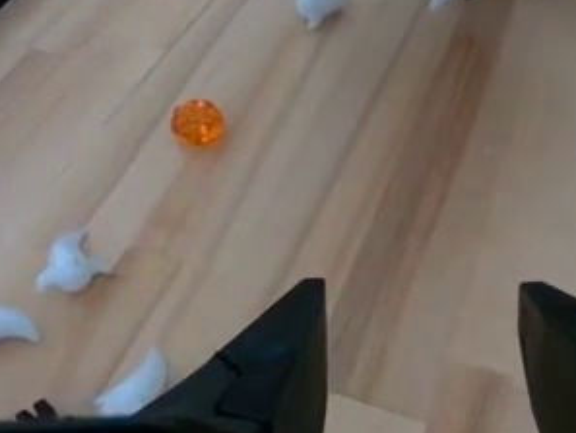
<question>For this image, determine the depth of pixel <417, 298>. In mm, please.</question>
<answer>Estimated at 240 mm.</answer>
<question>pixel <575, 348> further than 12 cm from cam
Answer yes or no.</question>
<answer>no</answer>
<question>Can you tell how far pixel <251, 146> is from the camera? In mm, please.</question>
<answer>296 mm or so.</answer>
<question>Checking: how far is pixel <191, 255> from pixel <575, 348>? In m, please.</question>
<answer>Estimated: 0.202 m.</answer>
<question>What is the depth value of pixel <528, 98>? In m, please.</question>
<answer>I'd estimate 0.290 m.</answer>
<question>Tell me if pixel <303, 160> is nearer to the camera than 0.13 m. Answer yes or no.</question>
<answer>no</answer>
